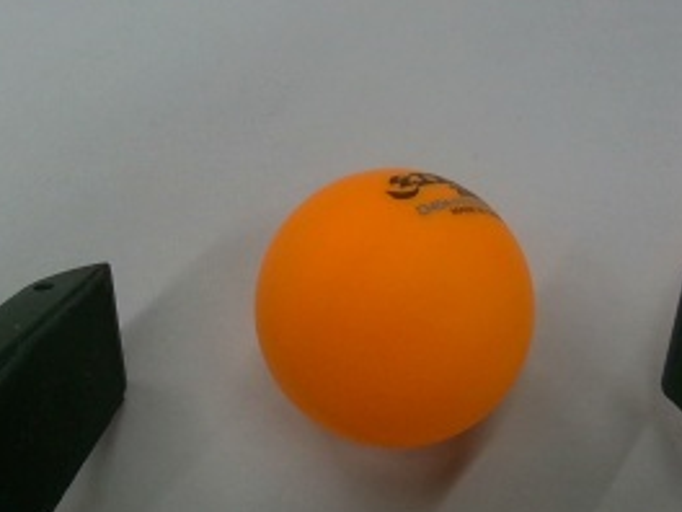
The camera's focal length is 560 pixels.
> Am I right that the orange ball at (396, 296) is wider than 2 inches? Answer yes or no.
no
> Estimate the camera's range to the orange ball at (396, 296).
2.7 inches
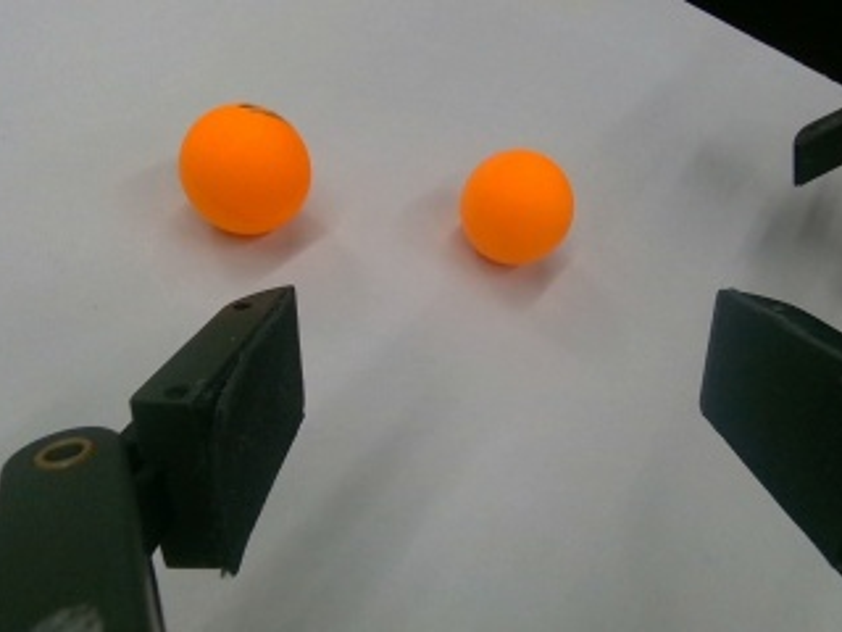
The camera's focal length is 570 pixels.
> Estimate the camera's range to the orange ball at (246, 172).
6.6 inches
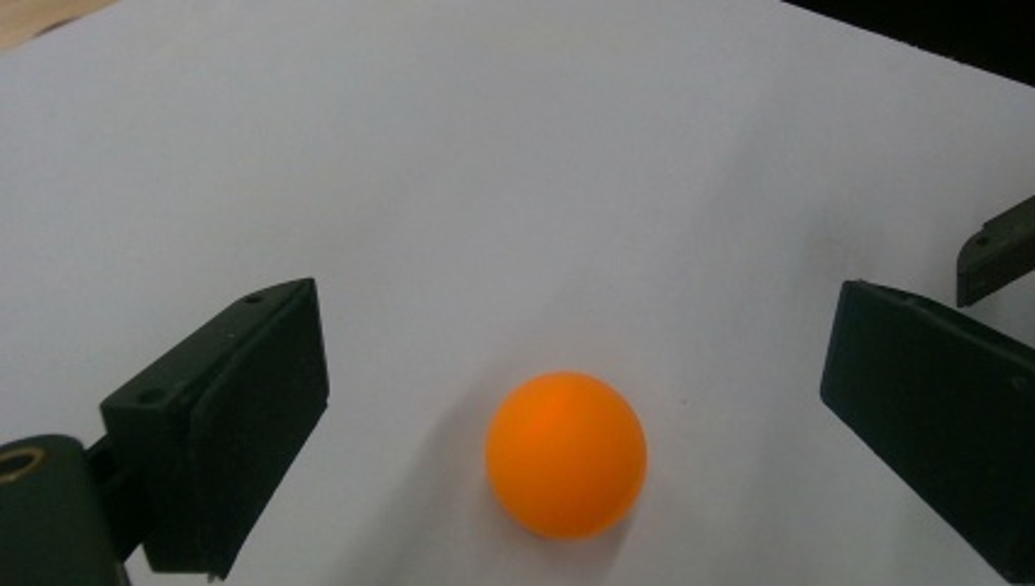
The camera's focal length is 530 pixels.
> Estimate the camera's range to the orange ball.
4.7 inches
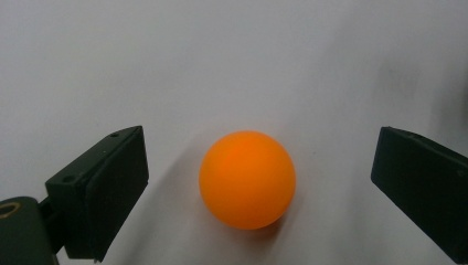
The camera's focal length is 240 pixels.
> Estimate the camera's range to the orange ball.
3.4 inches
